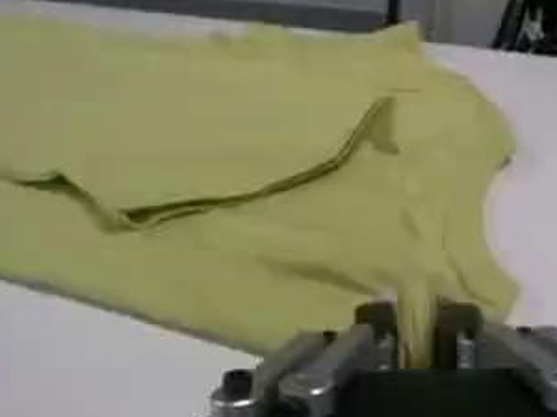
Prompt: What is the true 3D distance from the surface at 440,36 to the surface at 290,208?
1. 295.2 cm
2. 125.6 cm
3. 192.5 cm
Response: 2

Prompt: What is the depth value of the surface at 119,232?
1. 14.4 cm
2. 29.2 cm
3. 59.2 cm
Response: 2

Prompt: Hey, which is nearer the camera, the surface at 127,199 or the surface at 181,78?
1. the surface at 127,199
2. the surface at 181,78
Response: 1

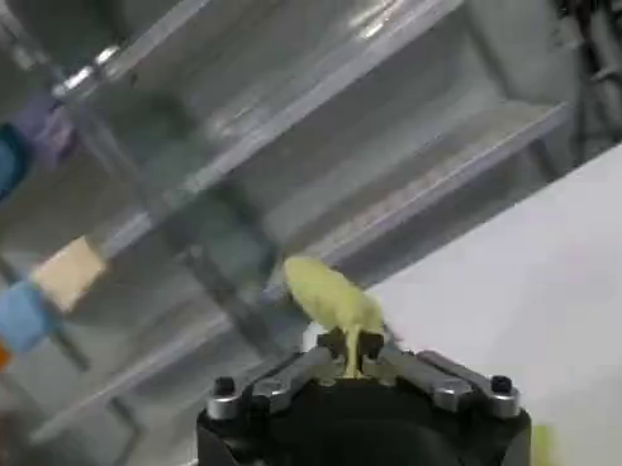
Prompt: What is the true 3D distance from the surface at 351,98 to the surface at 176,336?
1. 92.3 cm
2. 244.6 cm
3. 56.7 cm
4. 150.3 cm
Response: 1

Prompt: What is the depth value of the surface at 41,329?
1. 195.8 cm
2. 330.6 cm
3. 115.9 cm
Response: 3

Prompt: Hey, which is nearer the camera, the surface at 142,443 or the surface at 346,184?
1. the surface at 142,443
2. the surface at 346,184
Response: 2

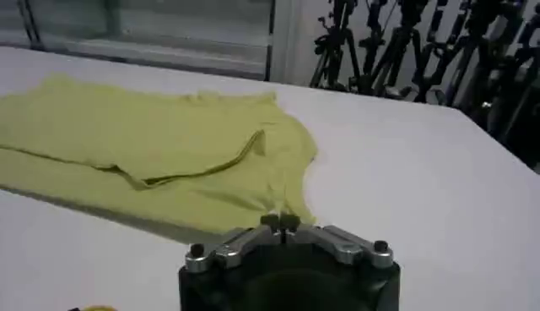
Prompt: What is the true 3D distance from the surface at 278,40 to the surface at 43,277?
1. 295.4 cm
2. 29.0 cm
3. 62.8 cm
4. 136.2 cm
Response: 4

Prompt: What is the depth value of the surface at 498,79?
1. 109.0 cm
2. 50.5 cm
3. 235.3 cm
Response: 1

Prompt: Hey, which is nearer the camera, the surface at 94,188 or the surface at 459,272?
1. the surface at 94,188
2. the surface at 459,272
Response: 2

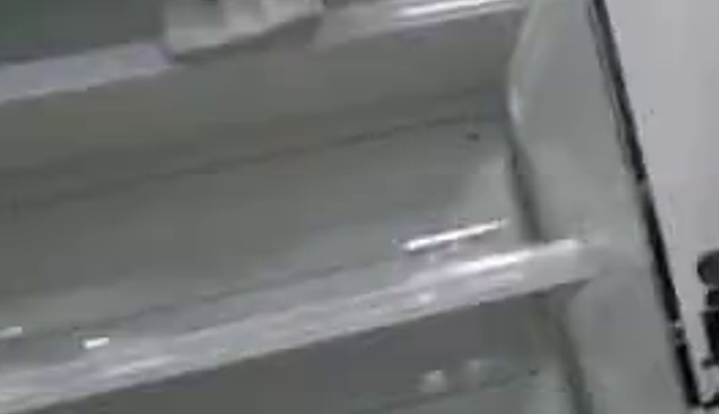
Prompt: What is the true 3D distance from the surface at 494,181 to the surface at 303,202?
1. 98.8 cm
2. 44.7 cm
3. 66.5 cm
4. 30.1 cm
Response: 4

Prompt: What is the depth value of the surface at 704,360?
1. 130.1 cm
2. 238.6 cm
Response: 1

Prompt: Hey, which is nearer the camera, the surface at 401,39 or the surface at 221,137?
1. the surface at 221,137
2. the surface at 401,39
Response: 2

